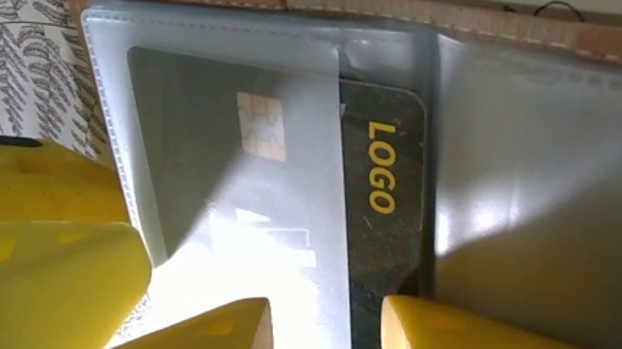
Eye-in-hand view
What's the camera's distance to the dark credit card at column 381, row 168, in millimetres?
Answer: 83
To aim at the dark credit card at column 381, row 168, where should the TCP go, across and up or down, in millimetres? Positive means left and down.
Answer: (-7, -29)
